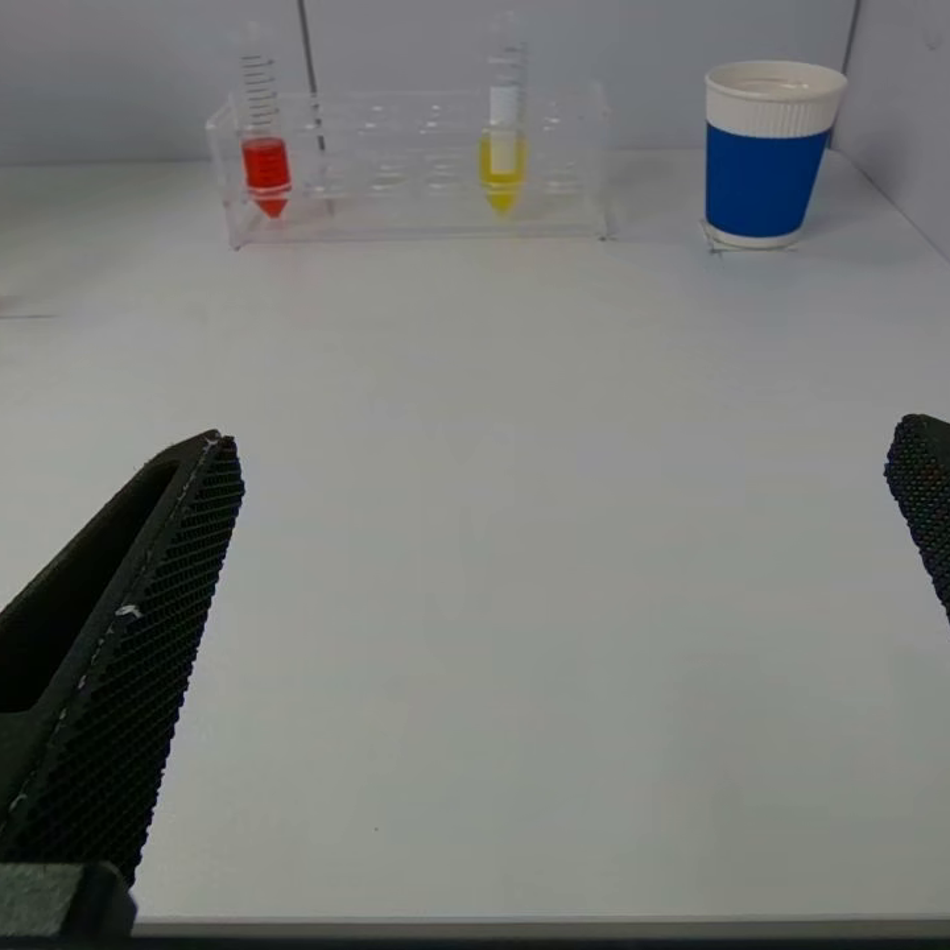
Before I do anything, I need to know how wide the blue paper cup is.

Approximately 63 mm.

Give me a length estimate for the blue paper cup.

Approximately 109 mm.

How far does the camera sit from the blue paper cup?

Approximately 456 mm.

